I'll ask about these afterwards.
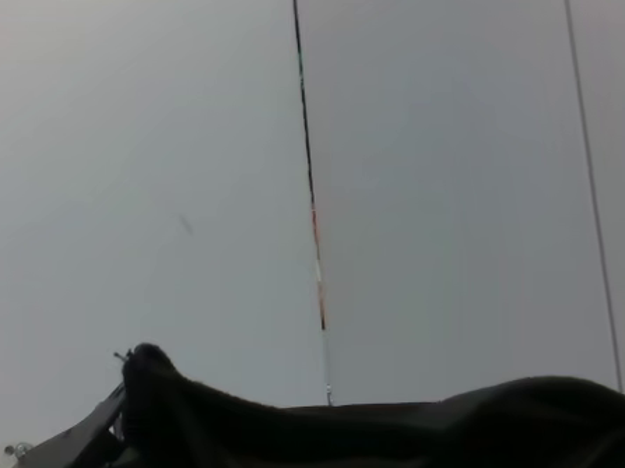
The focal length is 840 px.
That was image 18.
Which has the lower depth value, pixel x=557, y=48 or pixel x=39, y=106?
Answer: Pixel x=557, y=48, by the look of it.
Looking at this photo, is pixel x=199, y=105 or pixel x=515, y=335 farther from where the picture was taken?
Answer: That's pixel x=199, y=105.
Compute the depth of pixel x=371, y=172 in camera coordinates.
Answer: It's roughly 87.5 centimetres from the lens.
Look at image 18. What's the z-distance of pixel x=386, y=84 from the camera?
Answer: Looks like 86.5 centimetres.
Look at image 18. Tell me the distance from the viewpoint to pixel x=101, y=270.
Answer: That's 84.1 centimetres.
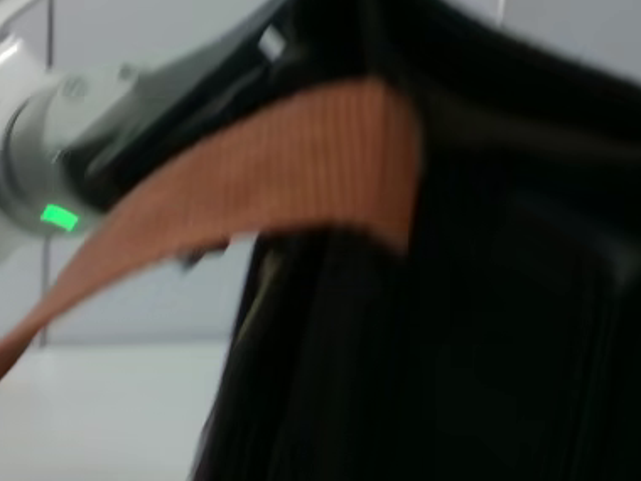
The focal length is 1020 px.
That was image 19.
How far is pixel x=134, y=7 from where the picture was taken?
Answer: Approximately 80.2 centimetres.
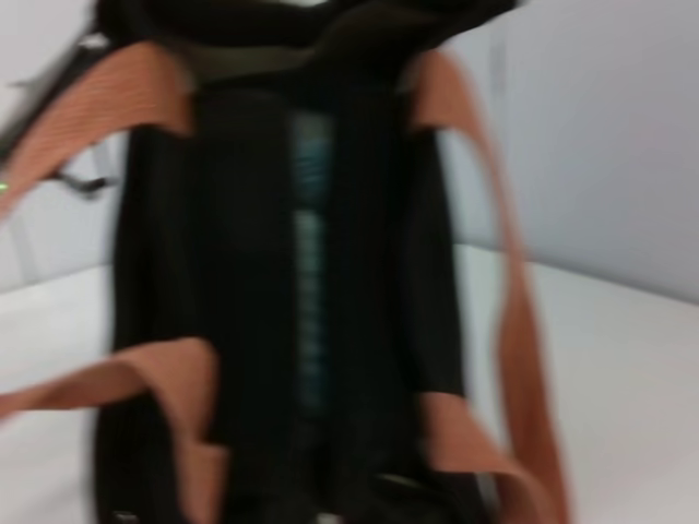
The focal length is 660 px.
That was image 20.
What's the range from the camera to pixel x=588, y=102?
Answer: 60.7 centimetres from the camera.
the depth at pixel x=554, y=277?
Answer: Estimated at 70.1 centimetres.
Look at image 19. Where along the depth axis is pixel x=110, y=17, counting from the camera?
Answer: 79.9 centimetres from the camera.
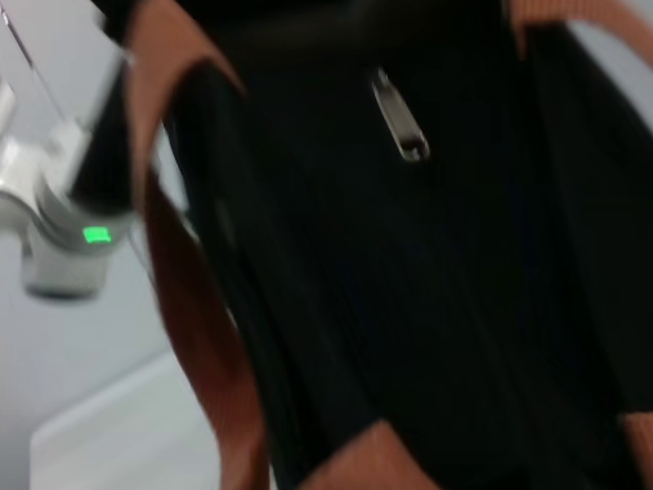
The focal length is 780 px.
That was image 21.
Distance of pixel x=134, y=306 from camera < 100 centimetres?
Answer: yes
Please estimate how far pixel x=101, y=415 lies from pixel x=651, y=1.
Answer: Approximately 64.9 centimetres.
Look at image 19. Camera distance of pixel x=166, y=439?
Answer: The camera is 67.3 centimetres from pixel x=166, y=439.
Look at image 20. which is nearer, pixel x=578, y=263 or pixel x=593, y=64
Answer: Pixel x=593, y=64 sits closer.
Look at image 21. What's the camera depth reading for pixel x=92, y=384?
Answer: I'd say 85.6 centimetres.
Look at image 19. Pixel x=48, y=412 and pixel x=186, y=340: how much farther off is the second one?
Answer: About 16.8 centimetres further away.
